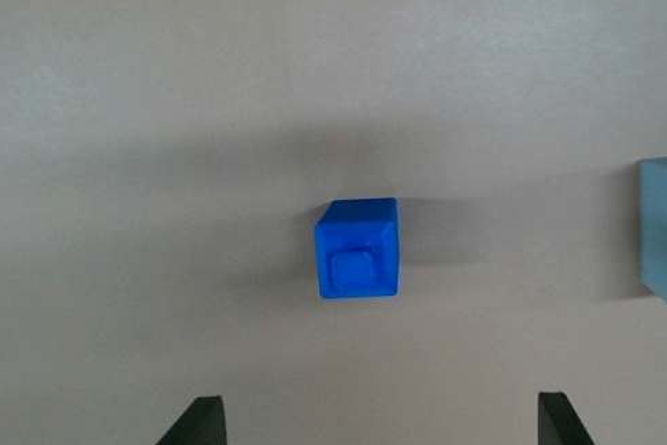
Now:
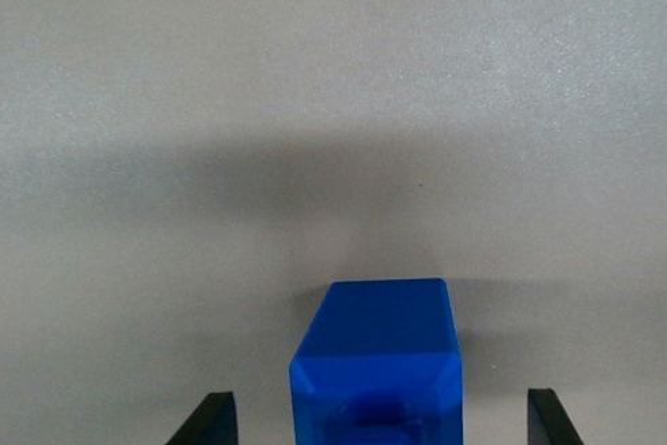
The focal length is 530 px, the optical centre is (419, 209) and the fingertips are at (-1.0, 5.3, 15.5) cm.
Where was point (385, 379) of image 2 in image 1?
[358, 231]
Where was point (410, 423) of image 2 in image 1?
[370, 250]
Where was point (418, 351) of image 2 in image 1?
[375, 221]
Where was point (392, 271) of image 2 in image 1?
[367, 194]
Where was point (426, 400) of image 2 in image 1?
[377, 240]
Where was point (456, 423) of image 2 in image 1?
[393, 253]
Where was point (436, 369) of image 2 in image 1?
[382, 227]
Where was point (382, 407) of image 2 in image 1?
[357, 244]
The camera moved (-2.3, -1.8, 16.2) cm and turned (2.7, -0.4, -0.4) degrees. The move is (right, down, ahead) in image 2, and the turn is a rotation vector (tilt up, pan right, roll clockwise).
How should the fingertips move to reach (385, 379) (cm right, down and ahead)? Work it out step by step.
Same point in image 1: (358, 231)
Lens distortion: small
With the camera's turn undone = (358, 231) rotated by (-2.7, 0.4, 0.4) degrees = (361, 256)
Shift in y = 256 - 379 = -123 px
Pixels from centre = 256 - 209 = 47 px
Depth = (focal length × move down - pixels from centre × move ahead) / shift = (530 × (-1.8) - 47 × 16.2) / (-123) = (-954 - 761.4) / (-123) = -1715.4 / (-123) = 13.9 cm
Right of the camera = (x - centre x) × depth / focal length = (385 - 419) × 13.9 / 530 = -0.9 cm
Down from the camera = (y - centre y) × depth / focal length = (379 - 209) × 13.9 / 530 = 4.5 cm
Offset = (right, down, depth) - fingertips = (-0.9, 4.5, 13.9) - (-1.0, 5.3, 15.5) = (0.1, -0.8, -1.6) cm
Between the fingers? yes
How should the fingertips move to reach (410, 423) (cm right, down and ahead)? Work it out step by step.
Same point in image 1: (370, 250)
Lens distortion: small
With the camera's turn undone = (370, 250) rotated by (-2.7, 0.4, 0.4) degrees = (373, 275)
Shift in y = 275 - 423 = -148 px
Pixels from centre = 275 - 209 = 66 px
Depth = (focal length × move down - pixels from centre × move ahead) / shift = (530 × (-1.8) - 66 × 16.2) / (-148) = (-954 - 1069.2) / (-148) = -2023.2 / (-148) = 13.7 cm
Right of the camera = (x - centre x) × depth / focal length = (410 - 419) × 13.7 / 530 = -0.2 cm
Down from the camera = (y - centre y) × depth / focal length = (423 - 209) × 13.7 / 530 = 5.5 cm
Offset = (right, down, depth) - fingertips = (-0.2, 5.5, 13.7) - (-1.0, 5.3, 15.5) = (0.8, 0.2, -1.8) cm
Between the fingers? yes
